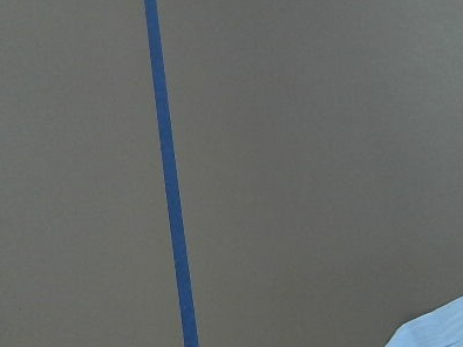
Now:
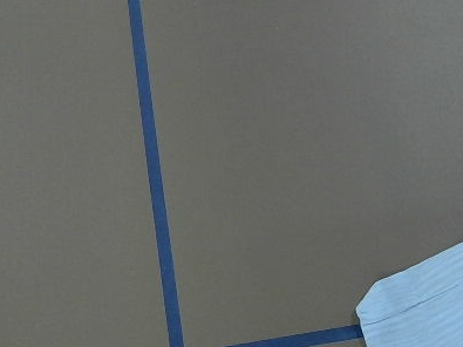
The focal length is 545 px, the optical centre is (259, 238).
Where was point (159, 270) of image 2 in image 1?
[179, 309]
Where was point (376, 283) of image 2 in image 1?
[403, 325]
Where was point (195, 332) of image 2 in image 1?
out of view
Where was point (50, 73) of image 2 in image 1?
[68, 102]
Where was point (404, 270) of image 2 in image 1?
[432, 311]
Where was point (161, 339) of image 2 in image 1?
out of view
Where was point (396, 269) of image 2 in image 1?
[423, 309]
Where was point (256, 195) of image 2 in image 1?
[278, 231]
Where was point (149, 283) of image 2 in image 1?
[169, 322]
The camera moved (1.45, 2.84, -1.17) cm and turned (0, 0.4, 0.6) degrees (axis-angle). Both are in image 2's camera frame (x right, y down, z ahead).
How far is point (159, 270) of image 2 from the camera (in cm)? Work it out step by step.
In image 1: (179, 309)
Lens distortion: small
Corrected for the turn = (179, 309) rotated by (0, -0.4, -0.6) degrees = (176, 310)
Shift in y = 310 − 270 = 40 px
Pixels from centre = 310 − 238 = 72 px
Depth = (focal length × move down − pixels from centre × move ahead) / shift = (545 × 2.84 − 72 × (-1.17)) / 40 = (1547.8 − (-84.24)) / 40 = 1632.04 / 40 = 40.8 cm
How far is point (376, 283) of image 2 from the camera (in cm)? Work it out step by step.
In image 1: (403, 325)
Lens distortion: small
Corrected for the turn = (403, 325) rotated by (0, -0.4, -0.6) degrees = (400, 323)
Shift in y = 323 − 283 = 40 px
Pixels from centre = 323 − 238 = 85 px
Depth = (focal length × move down − pixels from centre × move ahead) / shift = (545 × 2.84 − 85 × (-1.17)) / 40 = (1547.8 − (-99.45)) / 40 = 1647.25 / 40 = 41.2 cm
